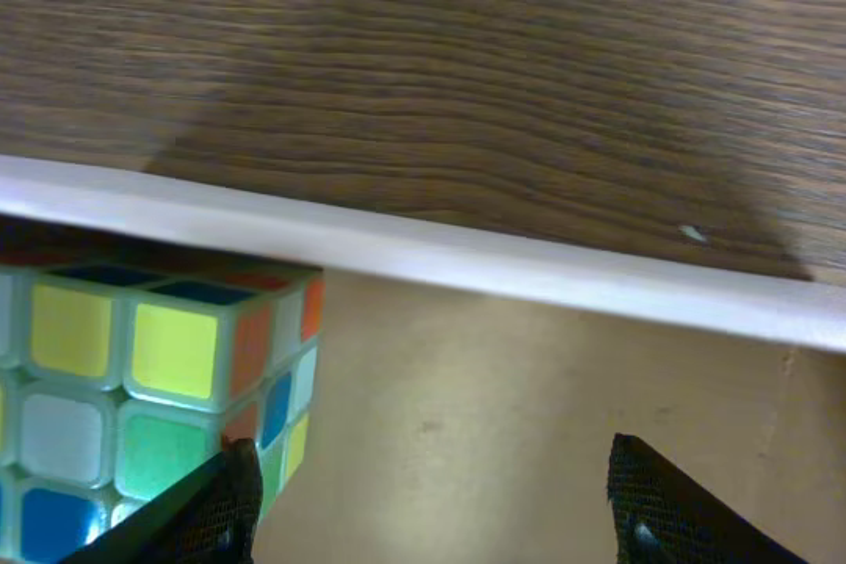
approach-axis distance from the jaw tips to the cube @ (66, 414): 5 mm
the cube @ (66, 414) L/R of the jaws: left
